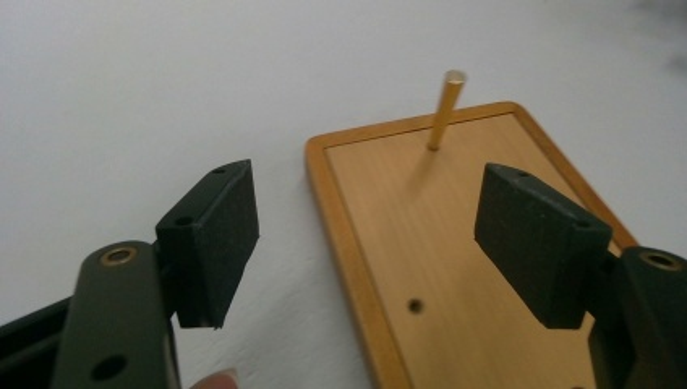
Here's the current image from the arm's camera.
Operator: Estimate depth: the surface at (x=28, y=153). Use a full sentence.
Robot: The distance between the lens and the surface at (x=28, y=153) is 0.170m.
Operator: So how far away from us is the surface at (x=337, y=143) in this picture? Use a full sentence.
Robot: Seen from the camera, the surface at (x=337, y=143) lies at a depth of 0.168m.
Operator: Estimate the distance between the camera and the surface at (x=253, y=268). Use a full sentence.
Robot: The camera sees the surface at (x=253, y=268) at a depth of 0.147m.
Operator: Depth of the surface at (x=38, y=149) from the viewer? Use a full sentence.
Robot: The distance between the lens and the surface at (x=38, y=149) is 0.172m.
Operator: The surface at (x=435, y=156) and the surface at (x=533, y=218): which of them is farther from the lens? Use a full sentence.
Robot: Depth comparison of the surface at (x=435, y=156) and the surface at (x=533, y=218): the farther is the surface at (x=435, y=156).
